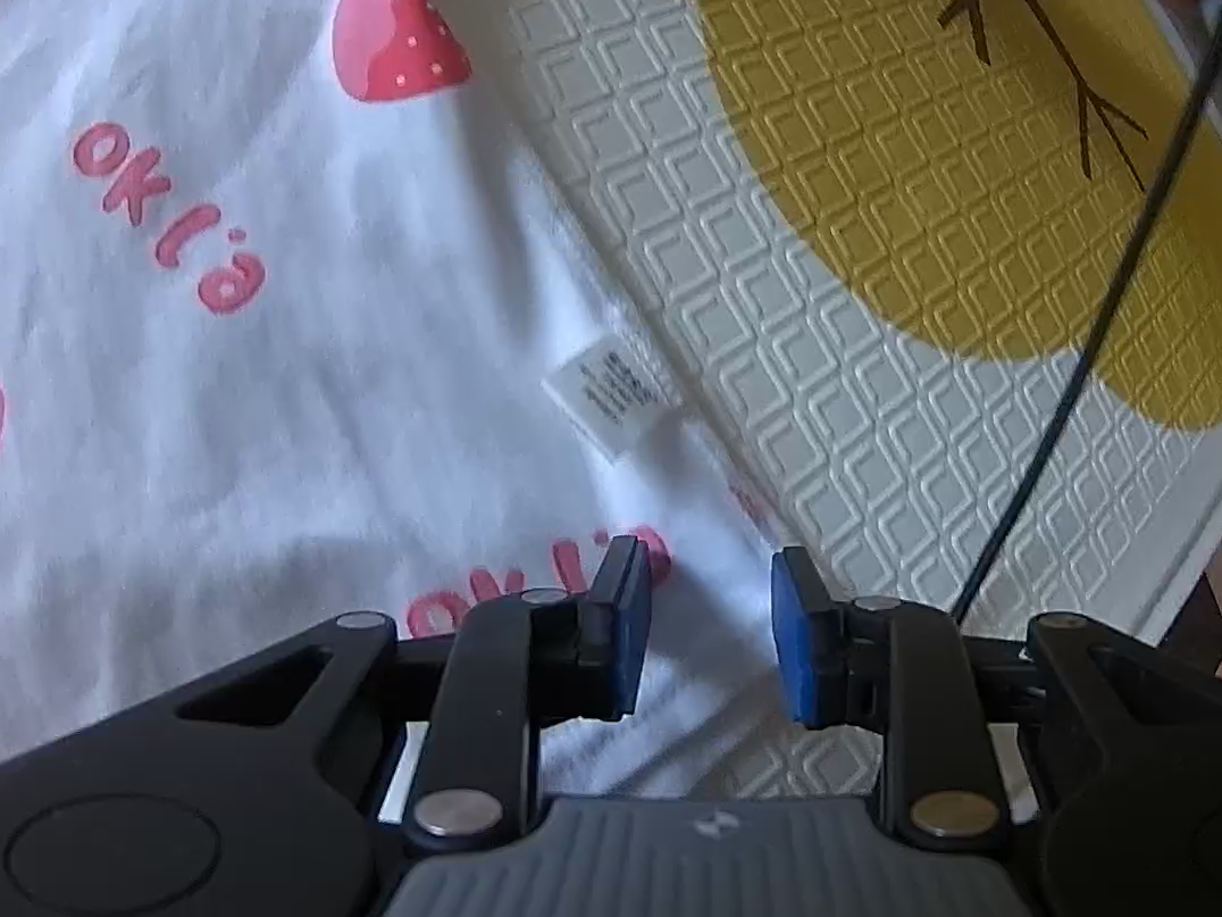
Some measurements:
Turning the picture 90 degrees anticlockwise into portrait, which half would hold the white garment at (194,300), the bottom or top? Bottom.
In a 1x2 grid whose cells are indexed by decreasing x, which cell contains the white garment at (194,300), column 1 or column 0? Column 1.
